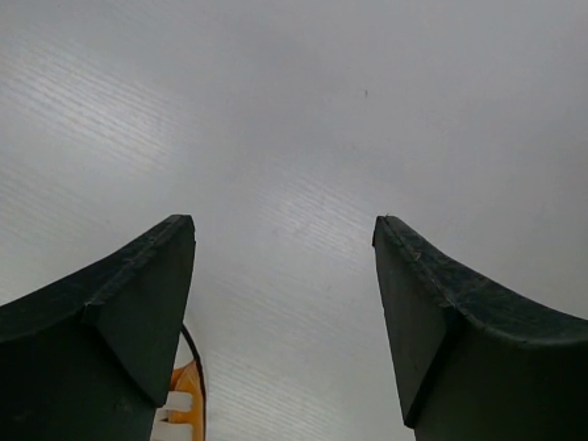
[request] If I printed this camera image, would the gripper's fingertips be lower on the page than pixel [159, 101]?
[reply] Yes.
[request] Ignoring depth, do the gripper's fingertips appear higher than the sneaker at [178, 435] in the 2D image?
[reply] Yes.
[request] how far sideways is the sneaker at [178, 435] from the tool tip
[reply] For the sneaker at [178, 435]: 2.7 in to the left.
